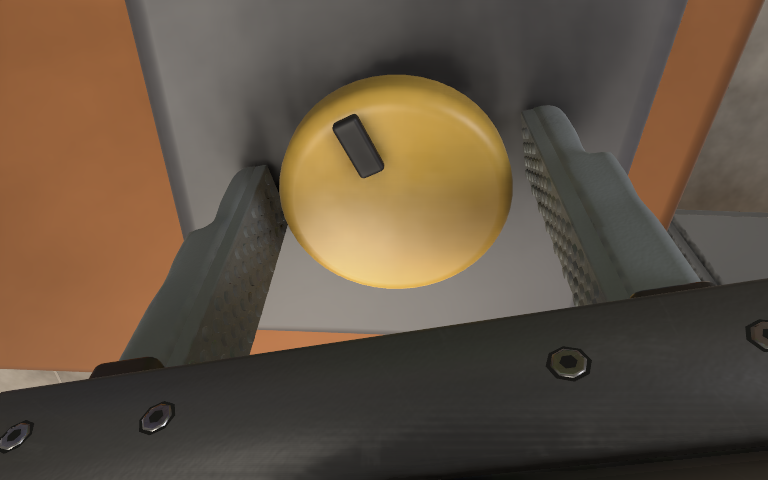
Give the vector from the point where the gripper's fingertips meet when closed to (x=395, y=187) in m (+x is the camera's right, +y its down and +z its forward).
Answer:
(-0.001, 0.008, -0.030)

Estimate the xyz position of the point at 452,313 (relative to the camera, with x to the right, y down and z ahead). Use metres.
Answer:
(0.024, 0.026, 0.185)

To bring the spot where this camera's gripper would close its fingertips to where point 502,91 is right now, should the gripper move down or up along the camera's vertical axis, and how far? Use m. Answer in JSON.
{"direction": "up", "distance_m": 0.018}

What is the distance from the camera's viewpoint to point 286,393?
0.211 ft

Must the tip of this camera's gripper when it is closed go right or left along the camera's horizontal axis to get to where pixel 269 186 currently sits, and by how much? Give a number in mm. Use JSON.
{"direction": "left", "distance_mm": 36}

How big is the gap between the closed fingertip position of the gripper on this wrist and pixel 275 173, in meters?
0.035

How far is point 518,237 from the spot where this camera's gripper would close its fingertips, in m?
0.046

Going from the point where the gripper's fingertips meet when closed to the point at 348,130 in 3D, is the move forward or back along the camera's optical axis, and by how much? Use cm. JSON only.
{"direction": "back", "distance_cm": 4.2}

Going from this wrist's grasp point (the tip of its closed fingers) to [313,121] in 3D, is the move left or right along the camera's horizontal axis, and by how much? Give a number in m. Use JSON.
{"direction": "left", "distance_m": 0.019}

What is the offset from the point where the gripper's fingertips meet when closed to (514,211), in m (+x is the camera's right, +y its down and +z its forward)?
(0.036, 0.012, 0.008)

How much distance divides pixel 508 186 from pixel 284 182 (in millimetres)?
52

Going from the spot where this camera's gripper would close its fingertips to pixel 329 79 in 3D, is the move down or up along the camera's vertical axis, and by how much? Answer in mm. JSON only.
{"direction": "up", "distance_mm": 21}

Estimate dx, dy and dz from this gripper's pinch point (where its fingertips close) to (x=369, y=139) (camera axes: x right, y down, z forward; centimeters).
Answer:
(-0.7, -0.1, -3.9)

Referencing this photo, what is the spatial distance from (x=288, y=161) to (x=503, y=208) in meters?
0.051

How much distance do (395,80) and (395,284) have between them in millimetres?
53

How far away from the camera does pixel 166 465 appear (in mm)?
60

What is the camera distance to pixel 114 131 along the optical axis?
20.0cm

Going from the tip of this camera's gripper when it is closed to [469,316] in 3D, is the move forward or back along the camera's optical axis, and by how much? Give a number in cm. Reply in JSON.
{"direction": "forward", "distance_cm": 3.5}

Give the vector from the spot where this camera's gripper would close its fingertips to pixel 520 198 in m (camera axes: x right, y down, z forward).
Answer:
(0.037, 0.008, 0.006)

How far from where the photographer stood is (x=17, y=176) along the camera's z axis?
213mm
